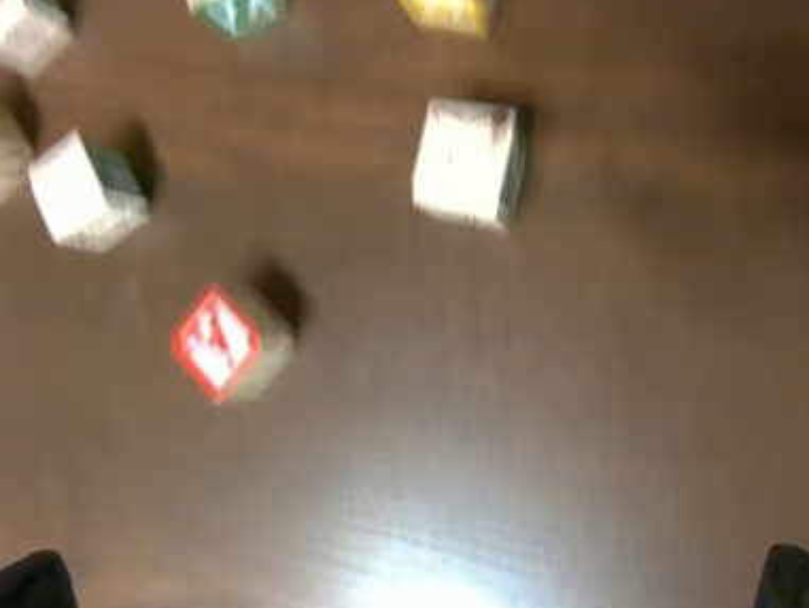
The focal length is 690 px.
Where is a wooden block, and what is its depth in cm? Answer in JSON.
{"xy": [472, 156], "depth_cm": 22.7}
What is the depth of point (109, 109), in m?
0.306
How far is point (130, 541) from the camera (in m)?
0.309
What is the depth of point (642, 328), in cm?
23.9
